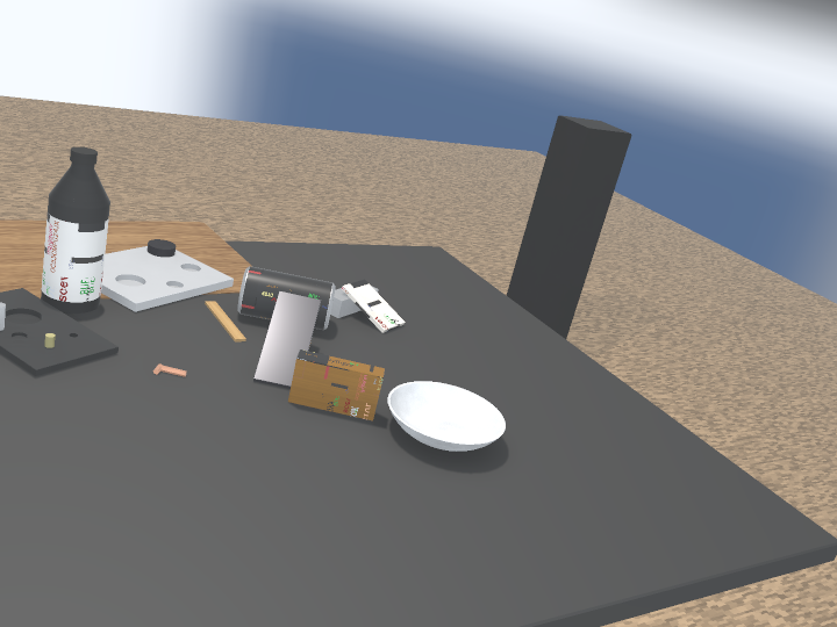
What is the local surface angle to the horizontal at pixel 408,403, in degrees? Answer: 40
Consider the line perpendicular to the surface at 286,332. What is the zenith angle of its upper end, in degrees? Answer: 29
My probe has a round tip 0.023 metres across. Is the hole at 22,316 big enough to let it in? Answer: Yes.
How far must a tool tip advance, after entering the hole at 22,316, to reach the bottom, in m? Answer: 0.007
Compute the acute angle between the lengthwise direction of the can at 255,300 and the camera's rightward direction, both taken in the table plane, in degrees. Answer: 2
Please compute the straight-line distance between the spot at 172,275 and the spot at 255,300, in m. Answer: 0.147
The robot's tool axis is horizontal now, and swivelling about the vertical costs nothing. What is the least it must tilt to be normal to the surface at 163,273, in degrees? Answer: 90
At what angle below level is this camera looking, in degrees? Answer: 22
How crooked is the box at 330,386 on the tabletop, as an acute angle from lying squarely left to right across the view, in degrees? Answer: 2
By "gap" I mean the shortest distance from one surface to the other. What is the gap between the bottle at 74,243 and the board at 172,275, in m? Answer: 0.015
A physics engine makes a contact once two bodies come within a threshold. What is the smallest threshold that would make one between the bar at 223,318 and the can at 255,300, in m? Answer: 0.016
